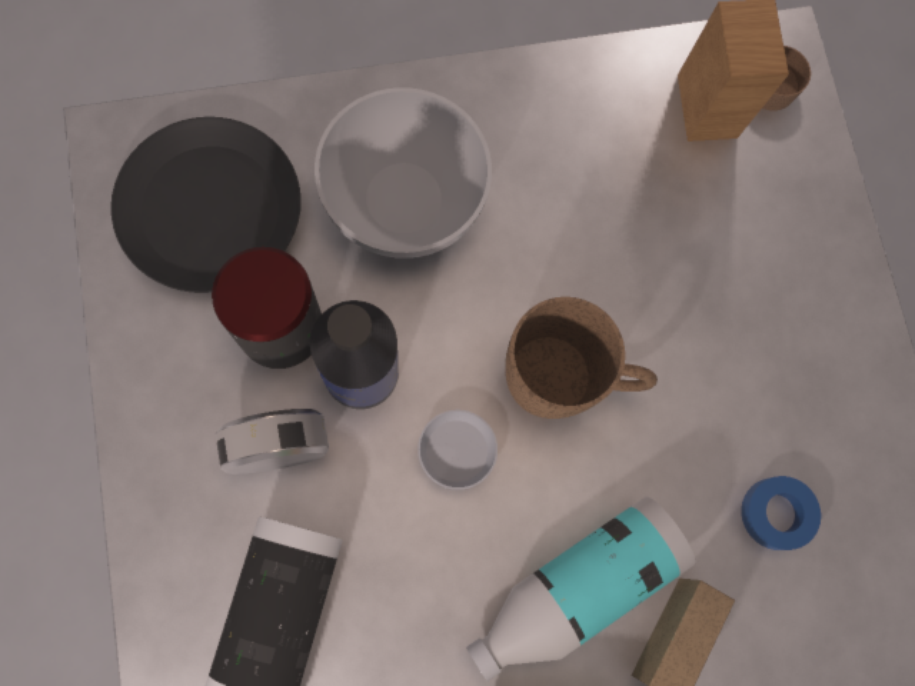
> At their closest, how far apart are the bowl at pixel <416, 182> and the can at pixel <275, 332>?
4.9 cm
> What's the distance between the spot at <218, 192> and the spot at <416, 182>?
17.6 cm
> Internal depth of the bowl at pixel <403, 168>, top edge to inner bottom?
6.4 cm
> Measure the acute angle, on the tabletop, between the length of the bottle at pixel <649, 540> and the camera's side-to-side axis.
33°
